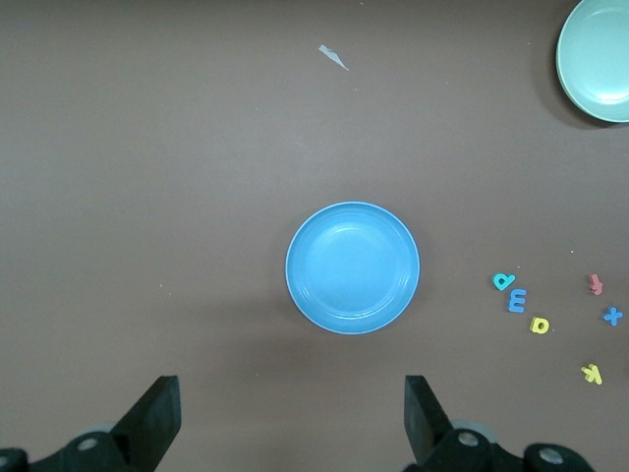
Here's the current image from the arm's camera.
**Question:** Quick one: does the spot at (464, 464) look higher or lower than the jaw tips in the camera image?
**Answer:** lower

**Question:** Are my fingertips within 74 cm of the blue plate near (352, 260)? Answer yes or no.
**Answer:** yes

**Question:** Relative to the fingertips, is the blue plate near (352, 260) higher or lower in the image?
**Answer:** higher

